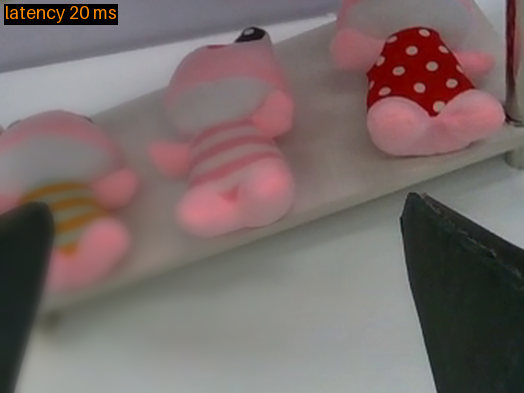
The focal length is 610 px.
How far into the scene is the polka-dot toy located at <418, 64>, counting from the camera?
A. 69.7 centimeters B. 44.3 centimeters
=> B
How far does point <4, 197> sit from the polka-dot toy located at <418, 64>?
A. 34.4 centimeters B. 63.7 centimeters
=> A
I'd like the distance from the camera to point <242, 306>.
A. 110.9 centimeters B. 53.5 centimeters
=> B
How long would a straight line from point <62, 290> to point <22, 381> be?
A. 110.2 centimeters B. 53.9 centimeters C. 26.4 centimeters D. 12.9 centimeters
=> D
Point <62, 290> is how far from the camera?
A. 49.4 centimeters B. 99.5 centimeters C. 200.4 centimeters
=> A
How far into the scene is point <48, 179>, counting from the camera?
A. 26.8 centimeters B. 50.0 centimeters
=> B
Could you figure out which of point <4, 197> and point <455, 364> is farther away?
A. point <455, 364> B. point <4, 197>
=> B
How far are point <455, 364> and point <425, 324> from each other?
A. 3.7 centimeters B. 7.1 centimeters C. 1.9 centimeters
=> C
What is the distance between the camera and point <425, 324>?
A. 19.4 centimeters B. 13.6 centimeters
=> B
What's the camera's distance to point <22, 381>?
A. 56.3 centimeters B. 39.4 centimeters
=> A
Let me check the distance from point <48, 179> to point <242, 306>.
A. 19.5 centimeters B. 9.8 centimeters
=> A
